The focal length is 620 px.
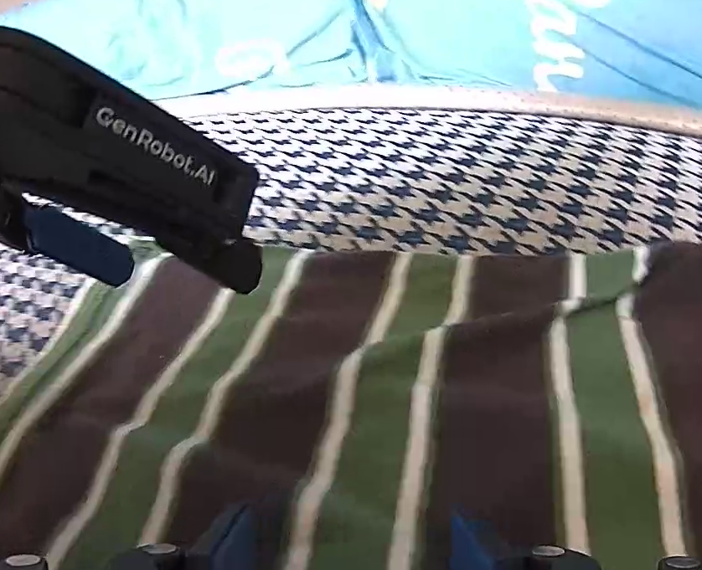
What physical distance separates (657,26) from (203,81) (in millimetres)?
433

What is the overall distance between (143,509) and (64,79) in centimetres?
12.7

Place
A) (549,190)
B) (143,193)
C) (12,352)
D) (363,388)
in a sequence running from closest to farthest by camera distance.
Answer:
(143,193)
(363,388)
(12,352)
(549,190)

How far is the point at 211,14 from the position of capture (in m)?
0.592

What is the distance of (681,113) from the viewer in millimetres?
396

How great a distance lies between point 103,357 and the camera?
253 millimetres

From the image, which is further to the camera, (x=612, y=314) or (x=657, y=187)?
(x=657, y=187)

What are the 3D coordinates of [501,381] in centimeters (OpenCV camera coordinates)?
(4.8, 3.0, 19.4)

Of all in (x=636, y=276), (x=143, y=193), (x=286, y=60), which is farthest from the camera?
(x=286, y=60)

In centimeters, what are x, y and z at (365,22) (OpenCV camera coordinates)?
(1.3, -23.1, 51.2)

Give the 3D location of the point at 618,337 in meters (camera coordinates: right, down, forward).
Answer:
(0.093, 0.016, 0.203)

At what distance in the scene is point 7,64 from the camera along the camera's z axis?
0.399ft

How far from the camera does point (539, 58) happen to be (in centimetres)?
45.3

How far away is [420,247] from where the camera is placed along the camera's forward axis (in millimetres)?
296

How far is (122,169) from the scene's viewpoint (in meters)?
0.142

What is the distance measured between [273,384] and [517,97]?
1.093ft

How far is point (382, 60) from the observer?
20.29 inches

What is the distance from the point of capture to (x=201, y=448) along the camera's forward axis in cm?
19.6

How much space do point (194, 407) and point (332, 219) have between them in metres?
0.153

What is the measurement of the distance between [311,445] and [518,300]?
0.099 m

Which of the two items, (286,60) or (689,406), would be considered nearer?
(689,406)

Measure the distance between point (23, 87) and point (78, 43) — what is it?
686 mm
